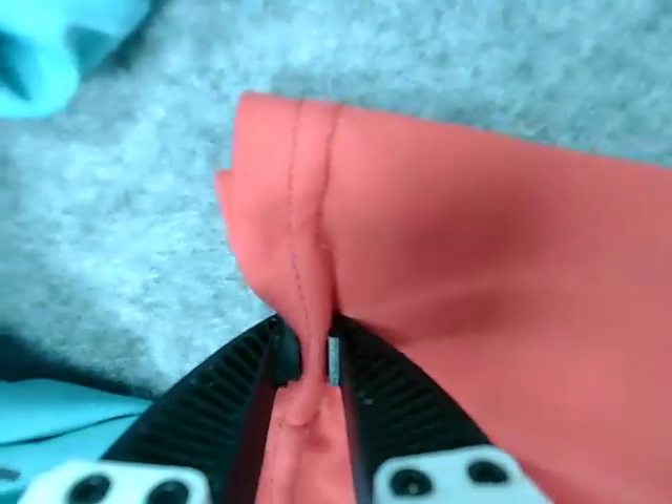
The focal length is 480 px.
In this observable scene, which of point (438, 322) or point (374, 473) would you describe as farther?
point (438, 322)

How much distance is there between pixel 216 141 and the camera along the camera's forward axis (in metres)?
0.093

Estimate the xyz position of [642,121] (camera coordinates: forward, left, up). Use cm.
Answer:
(9.3, -6.2, 2.4)

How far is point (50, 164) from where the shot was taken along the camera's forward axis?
3.74 inches

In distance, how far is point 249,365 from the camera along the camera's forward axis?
103 mm

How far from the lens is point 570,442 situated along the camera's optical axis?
0.406ft

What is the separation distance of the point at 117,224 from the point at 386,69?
63 mm

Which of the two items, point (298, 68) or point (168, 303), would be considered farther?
point (168, 303)

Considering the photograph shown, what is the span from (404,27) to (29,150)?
0.246 feet

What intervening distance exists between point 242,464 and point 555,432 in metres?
0.083

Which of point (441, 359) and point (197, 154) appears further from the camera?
point (441, 359)

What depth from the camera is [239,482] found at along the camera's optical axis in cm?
8.5

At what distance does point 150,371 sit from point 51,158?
56 mm

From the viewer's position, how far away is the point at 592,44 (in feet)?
0.282

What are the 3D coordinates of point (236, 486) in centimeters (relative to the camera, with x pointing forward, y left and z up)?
(8.2, 1.5, -4.1)

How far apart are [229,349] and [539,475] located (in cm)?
8.9

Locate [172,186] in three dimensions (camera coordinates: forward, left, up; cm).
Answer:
(9.8, 3.1, 1.2)

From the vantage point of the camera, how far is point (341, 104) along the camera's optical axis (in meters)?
0.089

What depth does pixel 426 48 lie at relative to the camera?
8.6 cm

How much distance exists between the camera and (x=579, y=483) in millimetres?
126
